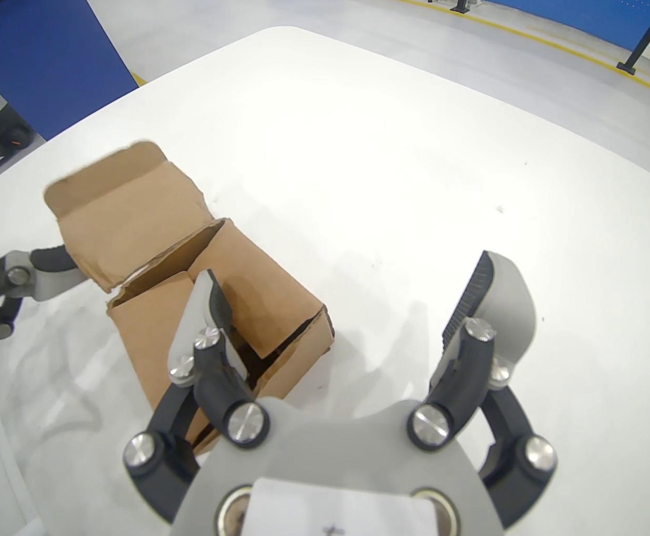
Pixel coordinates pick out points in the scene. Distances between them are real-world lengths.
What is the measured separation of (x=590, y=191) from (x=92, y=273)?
1.428 ft

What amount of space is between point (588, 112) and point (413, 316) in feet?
7.13

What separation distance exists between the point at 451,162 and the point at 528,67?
7.520ft

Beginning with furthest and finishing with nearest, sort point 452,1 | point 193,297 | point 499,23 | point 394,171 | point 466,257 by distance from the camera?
1. point 452,1
2. point 499,23
3. point 394,171
4. point 466,257
5. point 193,297

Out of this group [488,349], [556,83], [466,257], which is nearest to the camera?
[488,349]

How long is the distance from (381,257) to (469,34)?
9.133ft

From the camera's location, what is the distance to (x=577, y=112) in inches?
51.86

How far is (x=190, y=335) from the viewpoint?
0.09m

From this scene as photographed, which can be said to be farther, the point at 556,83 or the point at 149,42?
the point at 149,42

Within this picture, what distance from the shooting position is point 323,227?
23.3 cm

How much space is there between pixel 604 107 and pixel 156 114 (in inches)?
94.84

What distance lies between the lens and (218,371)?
3.09 inches

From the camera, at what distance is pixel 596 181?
9.49 inches

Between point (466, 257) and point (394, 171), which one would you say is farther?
point (394, 171)

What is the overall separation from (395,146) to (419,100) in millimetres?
104

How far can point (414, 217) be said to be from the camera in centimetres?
23.3

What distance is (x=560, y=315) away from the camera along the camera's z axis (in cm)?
18.4

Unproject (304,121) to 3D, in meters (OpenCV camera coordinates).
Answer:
(-0.022, -0.187, 0.306)

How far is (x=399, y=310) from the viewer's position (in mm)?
195

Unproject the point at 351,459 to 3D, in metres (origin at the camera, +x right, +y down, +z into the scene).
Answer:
(0.006, 0.041, 0.055)

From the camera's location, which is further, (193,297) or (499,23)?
(499,23)

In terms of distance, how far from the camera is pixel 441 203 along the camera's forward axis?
9.38 inches

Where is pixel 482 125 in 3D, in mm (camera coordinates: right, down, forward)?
(201, -179, 288)
